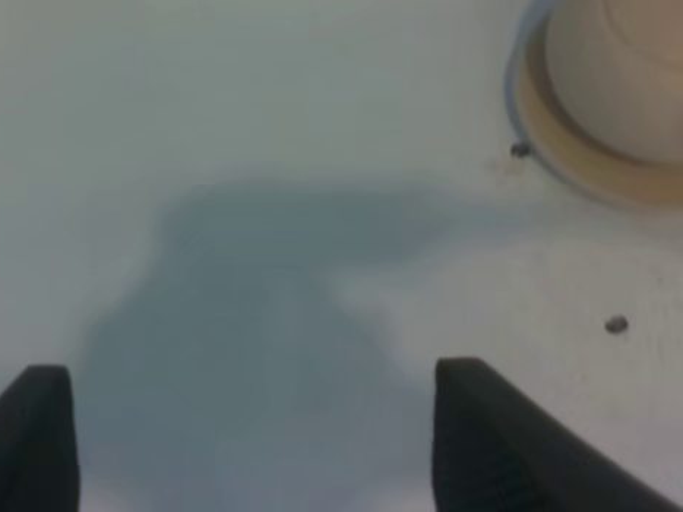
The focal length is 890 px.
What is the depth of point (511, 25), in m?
0.40
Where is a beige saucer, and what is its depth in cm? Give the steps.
Location: (622, 182)
Edge pixels: (517, 64), (655, 208)
Size in pixels = sqrt((655 - 517)**2 + (208 - 64)**2) = 199 px
True size ~ 7.7 cm
Distance = focal length * true size / size in pixels = 890 * 7.7 / 199 = 34.4 cm
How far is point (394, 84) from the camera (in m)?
0.39
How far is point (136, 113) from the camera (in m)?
0.41
